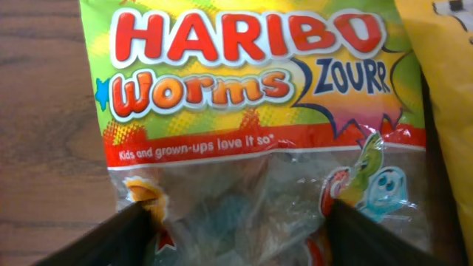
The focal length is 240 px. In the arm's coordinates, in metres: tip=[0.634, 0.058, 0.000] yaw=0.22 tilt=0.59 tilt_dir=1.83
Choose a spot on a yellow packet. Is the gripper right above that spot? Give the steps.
Yellow packet: pixel (443, 111)
Spot straight below the gripper: (233, 219)
Offset right in the image ≈ 0.081 m
Offset up in the image ≈ 0.042 m
Image right, in the arm's axes = (cos(yaw), sin(yaw)) = (cos(0.22), sin(0.22)) = (0.976, 0.218)
Image up, in the arm's axes = (-sin(yaw), cos(yaw)) = (-0.218, 0.976)
Move = offset right × image right + offset up × image up = 0.081 × (0.976, 0.218) + 0.042 × (-0.218, 0.976) = (0.070, 0.059) m
Goal = tip + move = (0.634, 0.058) + (0.070, 0.059) = (0.704, 0.117) m
Distance to move = √(0.070² + 0.059²) = 0.092 m
Lined up (within 0.02 m)? 0.092 ≥ 0.02, so no
